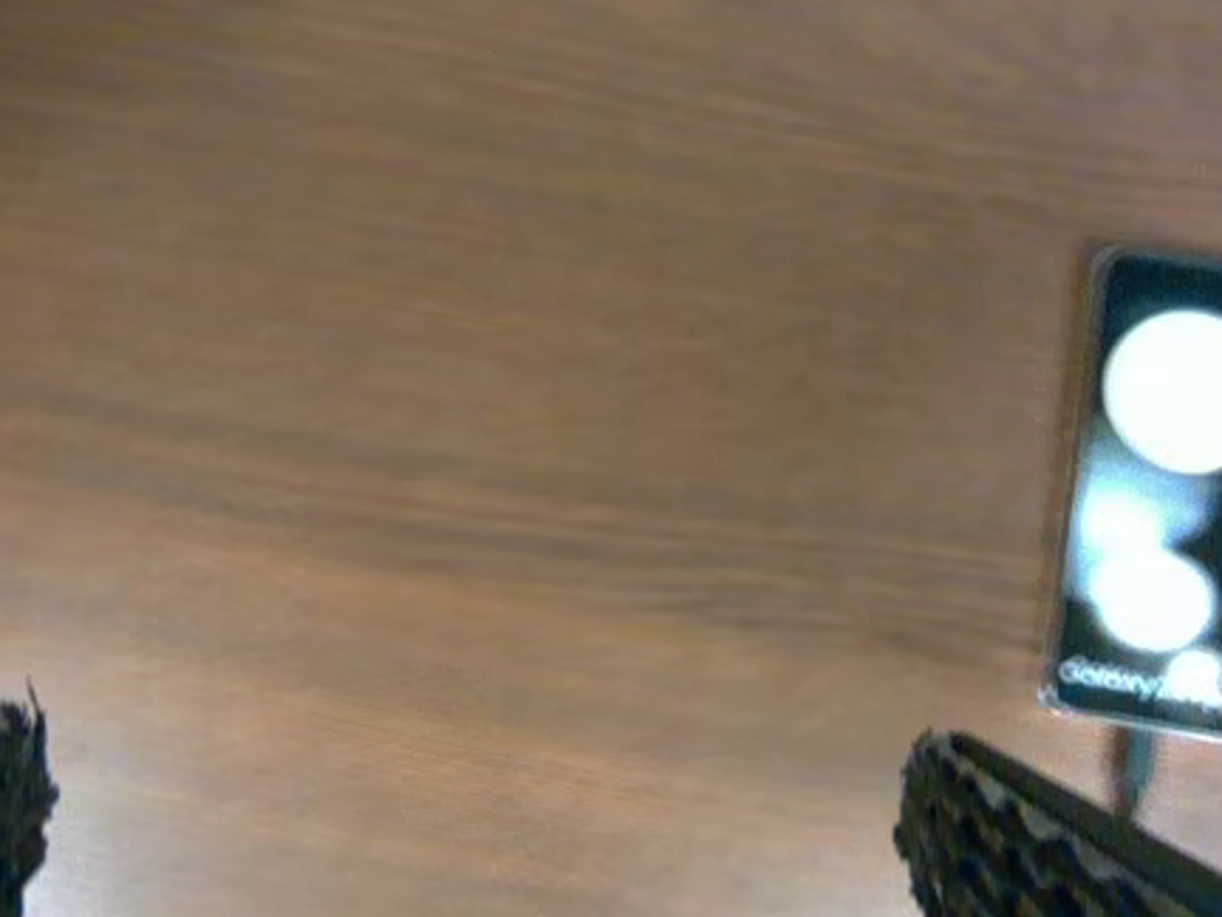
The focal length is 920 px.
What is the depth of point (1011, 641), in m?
0.325
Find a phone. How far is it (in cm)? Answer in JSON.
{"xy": [1186, 377], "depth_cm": 32.6}
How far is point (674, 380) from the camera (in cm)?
33.9
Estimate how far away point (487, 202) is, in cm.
34.9
